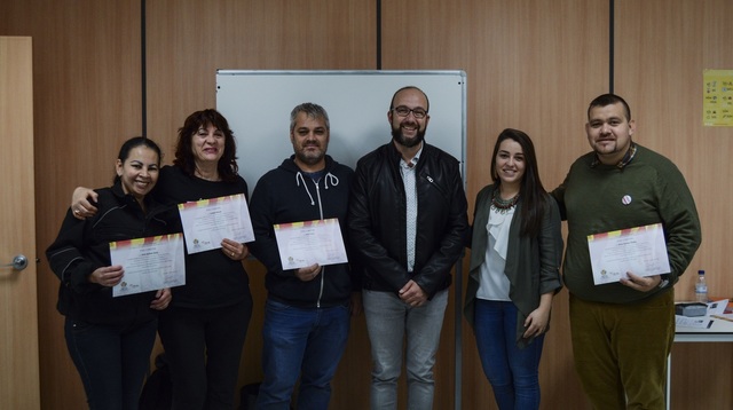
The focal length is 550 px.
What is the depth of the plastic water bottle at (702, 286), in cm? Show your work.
Edge pixels: (700, 269), (701, 302)
Actual span ≈ 20.2 cm
Apparent span = √((701 − 700)² + (302 − 269)²) = 33 px
Depth = focal length × actual span ÷ apparent span = 550 × 20.2 ÷ 33 = 336.7 cm
